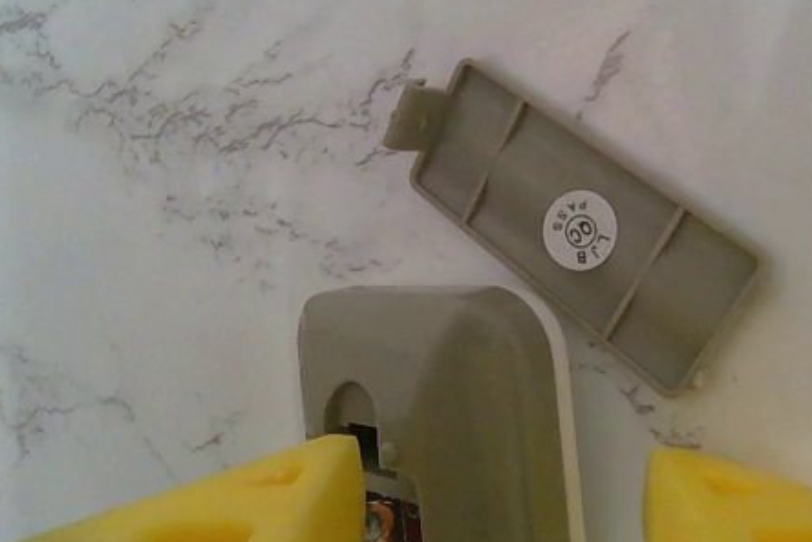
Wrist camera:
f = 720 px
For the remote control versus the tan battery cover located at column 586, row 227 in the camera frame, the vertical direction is down.
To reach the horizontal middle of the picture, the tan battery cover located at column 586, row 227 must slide left.
